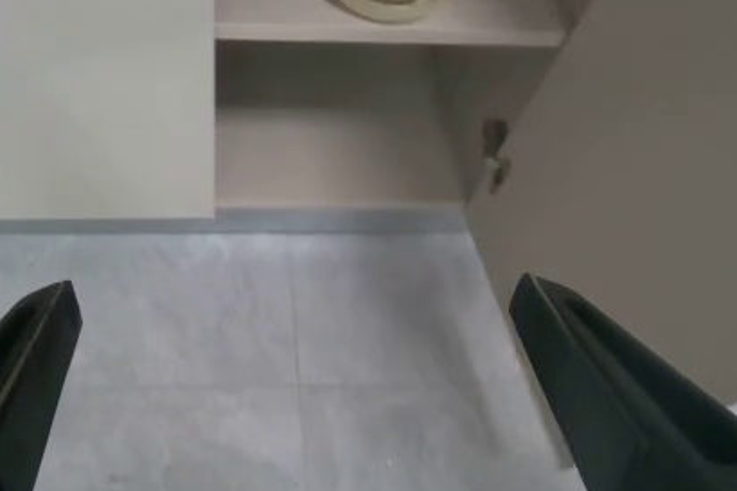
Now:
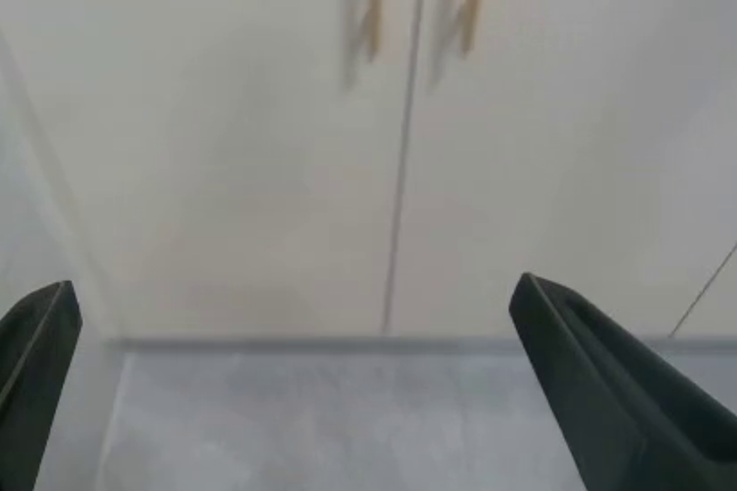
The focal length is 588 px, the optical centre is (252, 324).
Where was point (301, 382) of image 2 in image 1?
[135, 264]
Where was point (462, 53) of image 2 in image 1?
out of view
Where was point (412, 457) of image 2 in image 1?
[243, 336]
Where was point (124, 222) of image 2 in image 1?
out of view
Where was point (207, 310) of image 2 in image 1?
[22, 189]
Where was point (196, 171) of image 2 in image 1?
out of view
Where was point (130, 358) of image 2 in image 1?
out of view
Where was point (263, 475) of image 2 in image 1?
[95, 359]
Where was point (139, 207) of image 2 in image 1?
out of view
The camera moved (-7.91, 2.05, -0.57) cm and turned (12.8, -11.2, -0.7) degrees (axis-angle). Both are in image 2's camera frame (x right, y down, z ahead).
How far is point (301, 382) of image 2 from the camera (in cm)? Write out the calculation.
Match in image 1: (135, 264)
Lens distortion: small
Corrected for the turn = (135, 264) rotated by (-12.8, 11.2, 0.7) degrees = (252, 396)
Parallax in x = 252 − 301 = -49 px
Pixels from centre = 252 − 252 = 0 px
Depth = (focal length × move right − pixels from centre × move ahead) ÷ parallax = (588 × (-7.91) − 0 × (-0.57)) ÷ (-49) = (-4651.08 − 0) ÷ (-49) = -4651.08 ÷ (-49) = 94.9 cm
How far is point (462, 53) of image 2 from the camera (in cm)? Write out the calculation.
Match in image 1: out of view, so can't triangulate
Depth ≈ 53.1 cm
